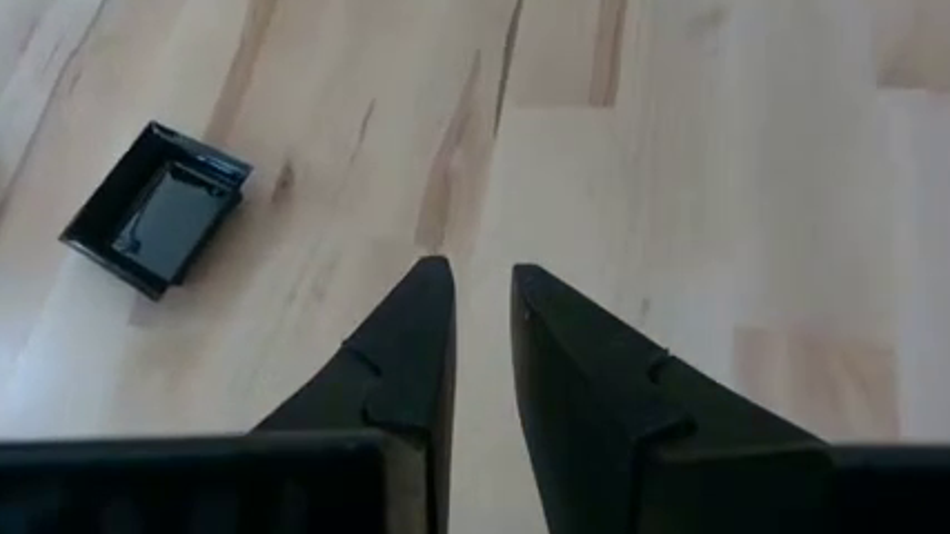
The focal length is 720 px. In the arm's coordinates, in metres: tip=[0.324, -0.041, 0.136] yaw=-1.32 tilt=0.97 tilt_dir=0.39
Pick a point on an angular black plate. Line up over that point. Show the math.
Angular black plate: at (143, 225)
Where the gripper would land: (544, 479)
Gap right in the picture ~ -0.152 m
Gap up in the picture ~ 0.102 m
Picture right, in the arm's axes = (cos(yaw), sin(yaw)) = (cos(-1.32), sin(-1.32)) = (0.248, -0.969)
Picture up, in the arm's axes = (-sin(yaw), cos(yaw)) = (0.969, 0.248)
Move = gap right * picture right + gap up * picture up = -0.152 * (0.248, -0.969) + 0.102 * (0.969, 0.248) = (0.061, 0.173) m
Target = tip + move = (0.324, -0.041) + (0.061, 0.173) = (0.385, 0.132) m
Length of the move = sqrt(0.061**2 + 0.173**2) = 0.183 m
Lined up before the move (within 0.02 m)? 0.183 >= 0.02, so no
